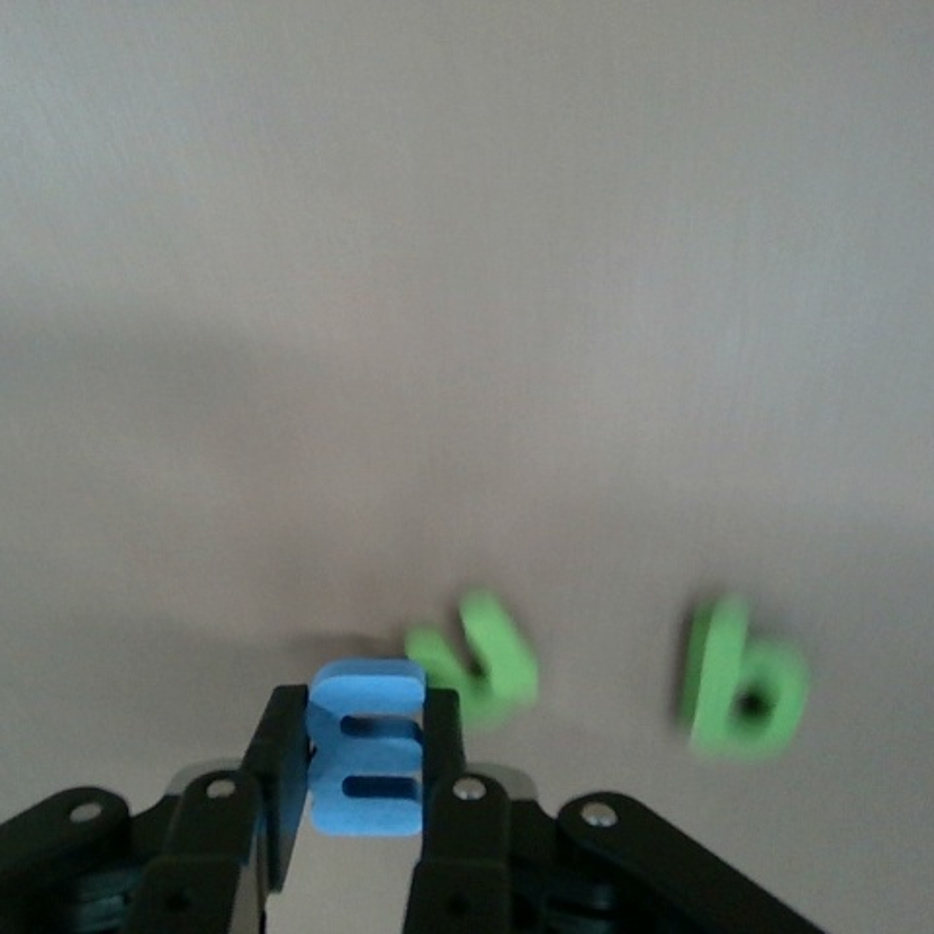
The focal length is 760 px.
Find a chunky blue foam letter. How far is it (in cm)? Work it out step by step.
Pixel: (364, 748)
Edges: (364, 658), (364, 835)
Size in the image = 835 - 658 = 177 px
Real size ~ 3.5 cm
Depth = focal length * real size / size in the image = 760 * 3.5 / 177 = 15.0 cm
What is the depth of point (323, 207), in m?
0.158
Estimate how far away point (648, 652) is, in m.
0.174
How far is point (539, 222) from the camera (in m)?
0.158
